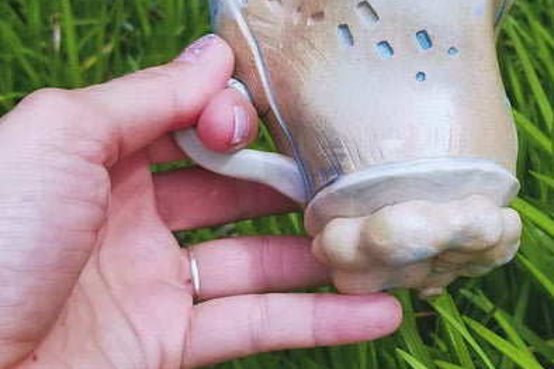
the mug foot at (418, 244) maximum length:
5.2 cm
